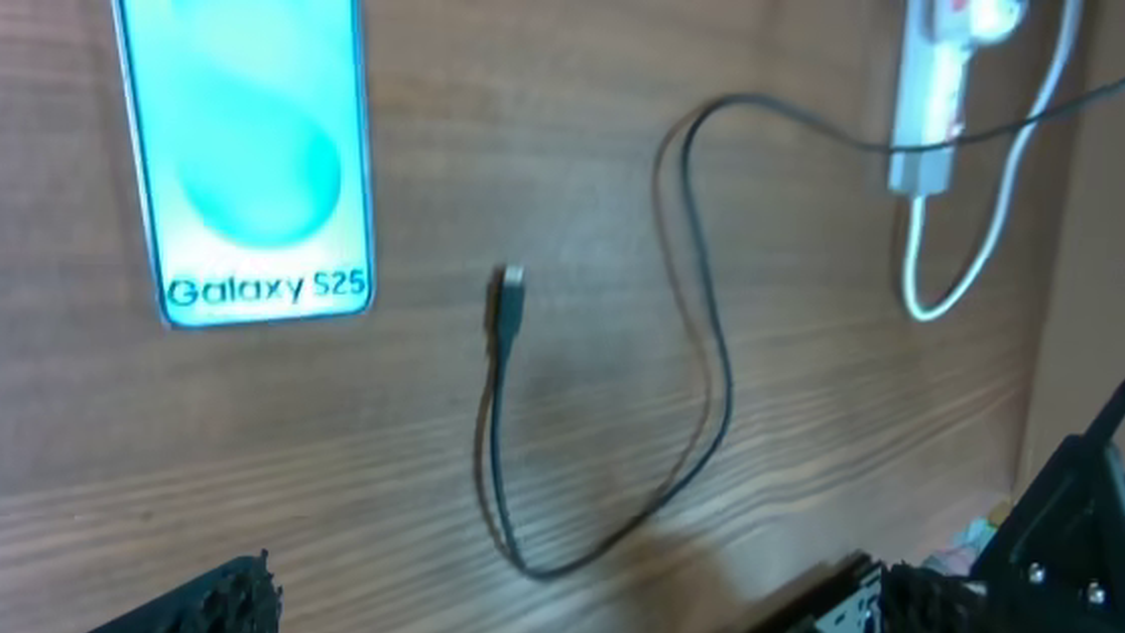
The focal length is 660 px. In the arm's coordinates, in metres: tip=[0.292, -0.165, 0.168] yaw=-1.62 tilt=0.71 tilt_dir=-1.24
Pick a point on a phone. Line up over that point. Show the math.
Phone: at (242, 67)
Where the gripper would land: (269, 372)
Gap right in the image ~ -0.001 m
Gap up in the image ~ 0.102 m
Image right, in the arm's axes = (cos(yaw), sin(yaw)) = (cos(-1.62), sin(-1.62)) = (-0.049, -0.999)
Image up, in the arm's axes = (-sin(yaw), cos(yaw)) = (0.999, -0.049)
Move = gap right * image right + gap up * image up = -0.001 * (-0.049, -0.999) + 0.102 * (0.999, -0.049) = (0.102, -0.004) m
Target = tip + move = (0.292, -0.165) + (0.102, -0.004) = (0.394, -0.169) m
Distance to move = sqrt(0.102**2 + (-0.004)**2) = 0.102 m
Lined up already (within 0.02 m)? 0.102 >= 0.02, so no
